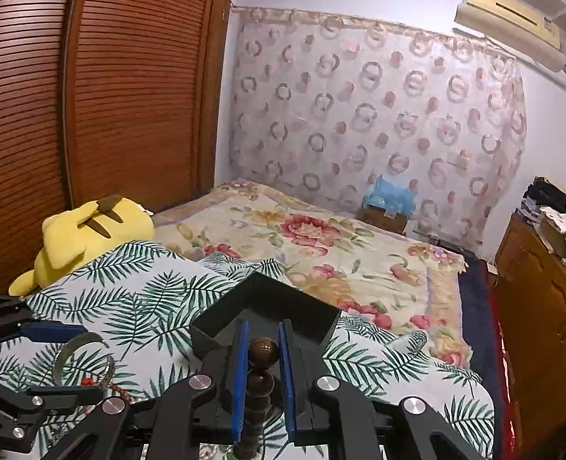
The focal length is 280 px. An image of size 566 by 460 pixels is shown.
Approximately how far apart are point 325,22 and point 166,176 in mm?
1666

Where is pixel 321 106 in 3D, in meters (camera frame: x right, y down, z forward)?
(0.297, -0.939, 1.973)

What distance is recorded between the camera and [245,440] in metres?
0.120

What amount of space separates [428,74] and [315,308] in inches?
79.04

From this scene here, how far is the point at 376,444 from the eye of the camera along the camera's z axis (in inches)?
1.98

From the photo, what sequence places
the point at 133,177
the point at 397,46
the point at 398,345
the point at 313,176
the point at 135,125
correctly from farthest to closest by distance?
1. the point at 313,176
2. the point at 397,46
3. the point at 133,177
4. the point at 135,125
5. the point at 398,345

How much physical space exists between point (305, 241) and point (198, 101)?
2.844 ft

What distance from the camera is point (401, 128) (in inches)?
71.68

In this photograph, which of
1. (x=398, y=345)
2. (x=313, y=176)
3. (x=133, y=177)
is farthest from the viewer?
(x=313, y=176)

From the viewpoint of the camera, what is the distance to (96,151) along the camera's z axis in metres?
0.823

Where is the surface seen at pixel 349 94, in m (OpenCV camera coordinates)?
(0.498, -1.006, 1.867)

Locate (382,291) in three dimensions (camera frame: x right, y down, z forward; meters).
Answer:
(0.353, 0.210, 0.932)

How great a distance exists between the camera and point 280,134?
2.175 metres

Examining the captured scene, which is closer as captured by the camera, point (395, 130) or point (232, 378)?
point (232, 378)

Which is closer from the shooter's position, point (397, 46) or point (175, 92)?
point (175, 92)

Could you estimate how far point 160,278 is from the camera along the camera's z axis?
1.352 feet

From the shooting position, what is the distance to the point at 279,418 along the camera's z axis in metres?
0.240

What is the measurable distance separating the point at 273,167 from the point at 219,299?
208.0 cm

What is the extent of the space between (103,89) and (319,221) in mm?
1110

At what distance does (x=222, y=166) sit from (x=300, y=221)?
1378 millimetres

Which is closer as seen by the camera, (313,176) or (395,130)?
(395,130)

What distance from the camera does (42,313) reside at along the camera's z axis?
292 millimetres

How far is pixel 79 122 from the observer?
713mm
